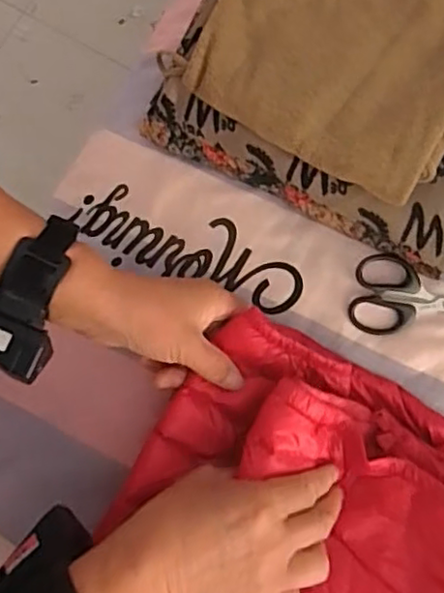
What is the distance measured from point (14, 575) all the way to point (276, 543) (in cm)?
16.1

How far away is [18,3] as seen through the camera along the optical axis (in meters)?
1.278

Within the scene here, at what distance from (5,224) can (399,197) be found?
0.876 feet

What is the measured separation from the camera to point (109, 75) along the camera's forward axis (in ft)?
4.181

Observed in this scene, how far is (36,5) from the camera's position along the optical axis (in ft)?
4.178

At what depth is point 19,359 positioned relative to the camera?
42.7 cm

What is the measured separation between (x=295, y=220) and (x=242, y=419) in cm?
16.5

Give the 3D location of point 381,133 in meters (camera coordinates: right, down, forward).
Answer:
(0.110, -0.115, 0.414)

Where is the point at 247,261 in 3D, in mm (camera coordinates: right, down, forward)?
(22, -33, 521)

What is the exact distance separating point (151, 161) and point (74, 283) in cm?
16.5

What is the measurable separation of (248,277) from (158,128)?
0.146m

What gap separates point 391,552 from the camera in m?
0.463

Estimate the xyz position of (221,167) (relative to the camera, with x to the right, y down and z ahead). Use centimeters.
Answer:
(0.0, -11.2, 51.8)

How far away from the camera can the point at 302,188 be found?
1.543 feet

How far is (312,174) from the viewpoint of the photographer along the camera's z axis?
459mm

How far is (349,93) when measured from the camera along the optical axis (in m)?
0.419

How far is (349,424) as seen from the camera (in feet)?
1.564

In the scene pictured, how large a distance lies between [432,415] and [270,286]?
15.8 cm
